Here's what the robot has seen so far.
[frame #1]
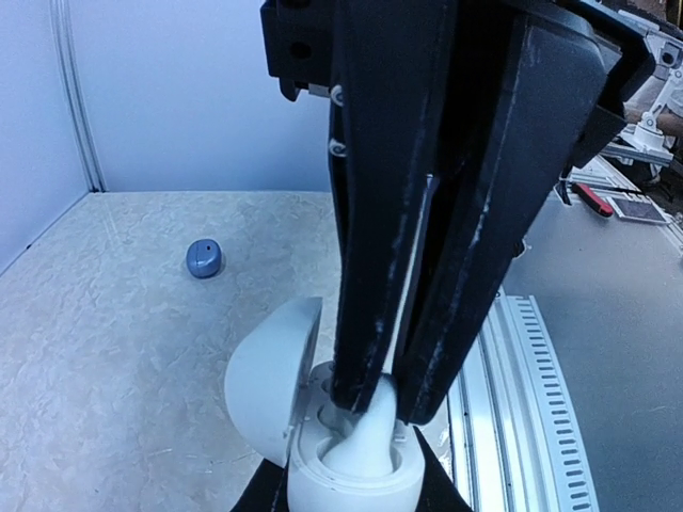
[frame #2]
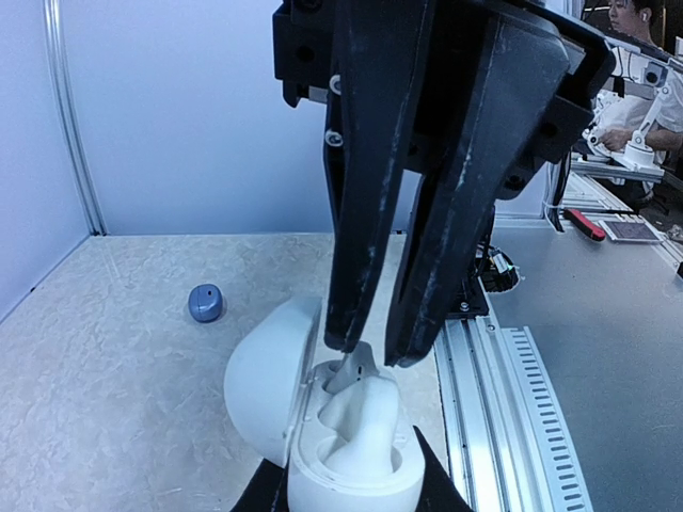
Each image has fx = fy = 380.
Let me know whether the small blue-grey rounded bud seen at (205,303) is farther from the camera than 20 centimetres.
Yep

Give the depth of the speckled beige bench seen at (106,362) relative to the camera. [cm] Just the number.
40.8

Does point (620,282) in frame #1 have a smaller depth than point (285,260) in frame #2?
Yep

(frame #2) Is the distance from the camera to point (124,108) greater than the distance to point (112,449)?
Yep

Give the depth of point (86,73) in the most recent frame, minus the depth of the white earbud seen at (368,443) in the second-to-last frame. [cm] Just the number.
54.4

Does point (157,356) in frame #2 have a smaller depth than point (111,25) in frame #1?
Yep

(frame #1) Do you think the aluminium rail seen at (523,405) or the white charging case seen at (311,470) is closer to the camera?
white charging case

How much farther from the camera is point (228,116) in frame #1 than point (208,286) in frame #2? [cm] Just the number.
16.5

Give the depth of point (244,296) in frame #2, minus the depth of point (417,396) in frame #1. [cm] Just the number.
46.5

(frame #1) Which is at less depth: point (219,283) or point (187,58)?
point (219,283)

